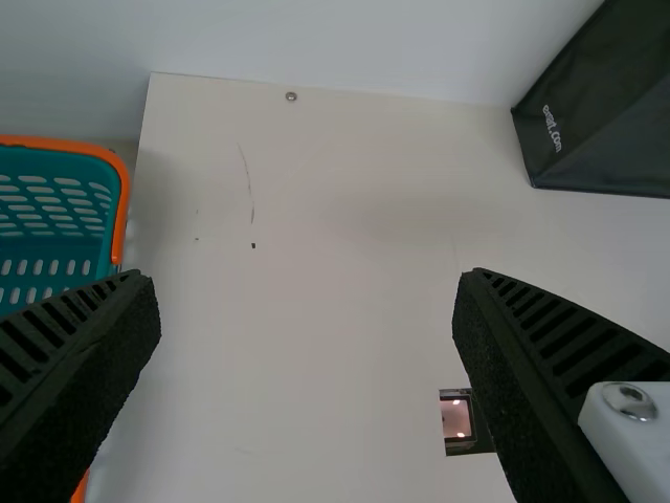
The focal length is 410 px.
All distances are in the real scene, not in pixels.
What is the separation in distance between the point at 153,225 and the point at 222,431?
21.0 centimetres

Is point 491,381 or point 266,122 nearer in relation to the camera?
point 491,381

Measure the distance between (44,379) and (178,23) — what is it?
1.472 ft

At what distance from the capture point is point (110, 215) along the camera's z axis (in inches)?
13.88

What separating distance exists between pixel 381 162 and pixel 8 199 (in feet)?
1.382

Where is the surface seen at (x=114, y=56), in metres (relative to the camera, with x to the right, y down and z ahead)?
(-0.248, -0.212, 0.455)

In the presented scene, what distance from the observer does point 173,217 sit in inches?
16.54

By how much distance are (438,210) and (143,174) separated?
332mm

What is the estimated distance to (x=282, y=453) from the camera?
1.173ft

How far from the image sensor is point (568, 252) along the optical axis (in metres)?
0.502

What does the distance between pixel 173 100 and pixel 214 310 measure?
255 millimetres

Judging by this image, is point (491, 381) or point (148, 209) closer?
point (491, 381)

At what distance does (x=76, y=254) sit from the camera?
52.8cm

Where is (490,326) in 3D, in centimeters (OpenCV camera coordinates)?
(3.5, 1.8, 9.1)

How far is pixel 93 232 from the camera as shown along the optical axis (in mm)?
508

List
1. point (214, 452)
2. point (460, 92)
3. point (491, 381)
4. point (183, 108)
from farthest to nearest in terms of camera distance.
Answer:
point (460, 92), point (183, 108), point (214, 452), point (491, 381)

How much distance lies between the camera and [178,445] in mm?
345

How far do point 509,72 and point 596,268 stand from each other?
0.268m

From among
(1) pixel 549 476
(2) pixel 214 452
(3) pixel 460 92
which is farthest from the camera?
(3) pixel 460 92

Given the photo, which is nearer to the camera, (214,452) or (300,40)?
(214,452)

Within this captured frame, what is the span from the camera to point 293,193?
1.499ft

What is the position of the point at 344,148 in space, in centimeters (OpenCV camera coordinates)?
(1.2, -11.7, 49.4)

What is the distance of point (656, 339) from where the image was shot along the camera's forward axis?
1.567 feet
